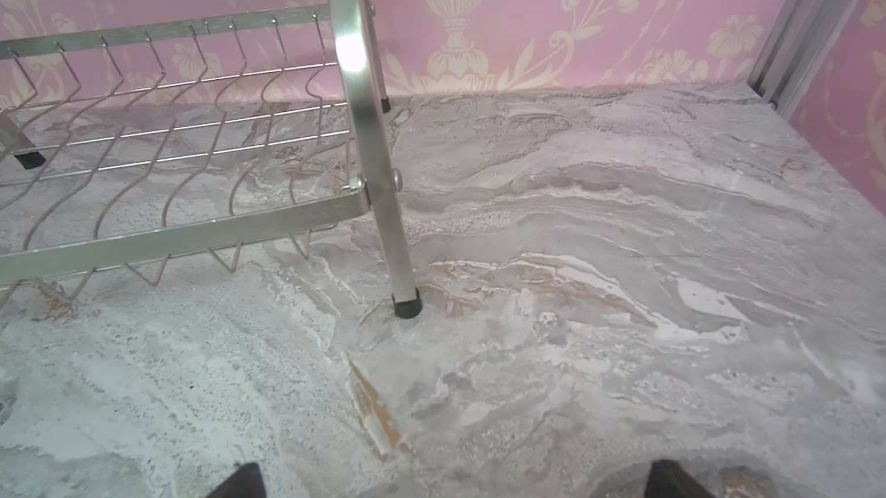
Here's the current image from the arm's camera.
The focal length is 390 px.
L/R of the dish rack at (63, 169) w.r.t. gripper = left
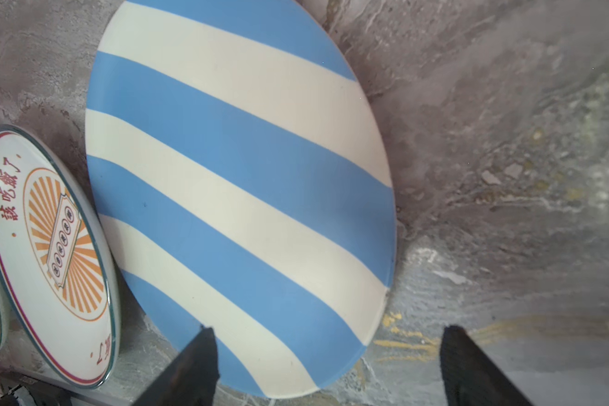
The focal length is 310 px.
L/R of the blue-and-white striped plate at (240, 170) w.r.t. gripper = left
